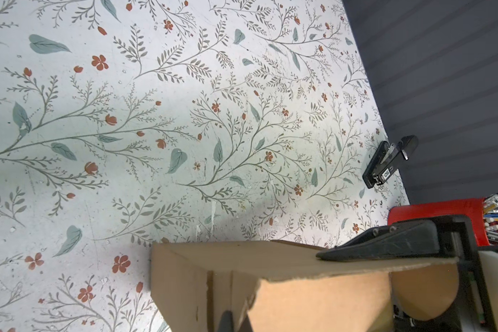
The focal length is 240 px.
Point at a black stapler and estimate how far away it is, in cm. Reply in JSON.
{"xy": [391, 155], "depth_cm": 51.7}
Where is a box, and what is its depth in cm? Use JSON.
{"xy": [315, 306], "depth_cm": 13.1}
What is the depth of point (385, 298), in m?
0.167
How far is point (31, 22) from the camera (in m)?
0.229
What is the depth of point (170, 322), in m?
0.172
